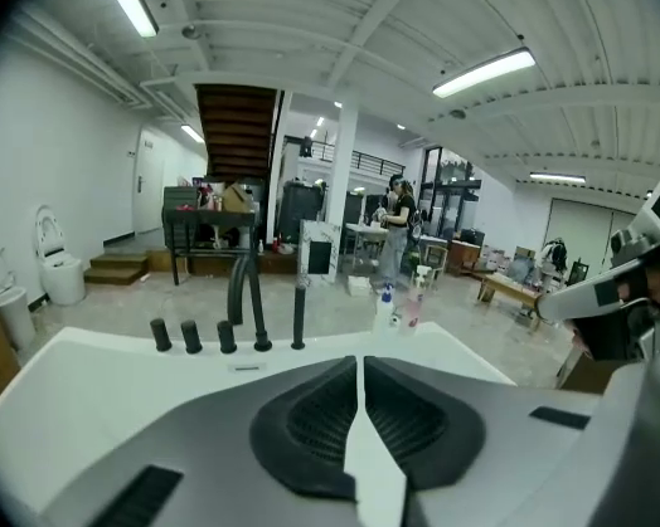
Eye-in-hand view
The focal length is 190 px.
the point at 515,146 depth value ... 2.2 m
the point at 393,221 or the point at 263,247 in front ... The point at 393,221
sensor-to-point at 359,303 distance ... 2.1 m
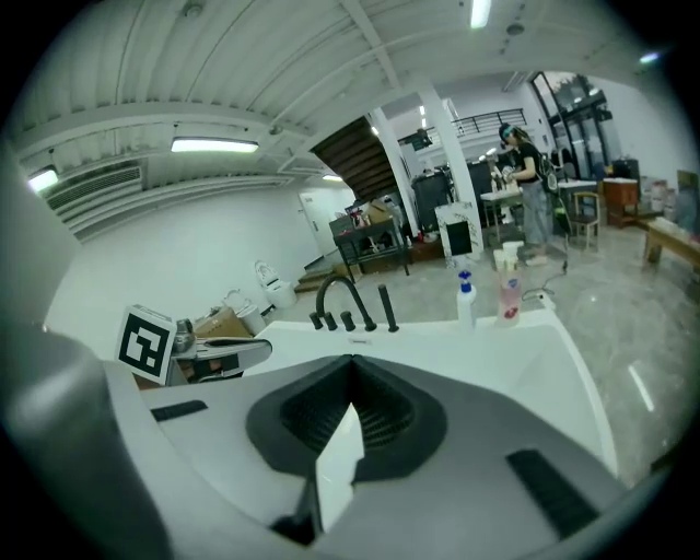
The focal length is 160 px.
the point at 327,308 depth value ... 2.3 m
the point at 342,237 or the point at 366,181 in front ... The point at 342,237
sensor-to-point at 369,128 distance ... 2.5 m
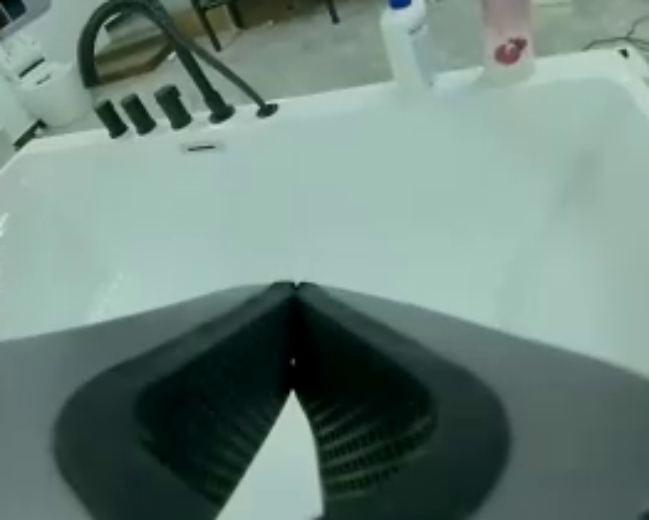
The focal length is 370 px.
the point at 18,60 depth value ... 2.1 m
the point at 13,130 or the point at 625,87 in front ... The point at 625,87
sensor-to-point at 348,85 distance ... 1.6 m
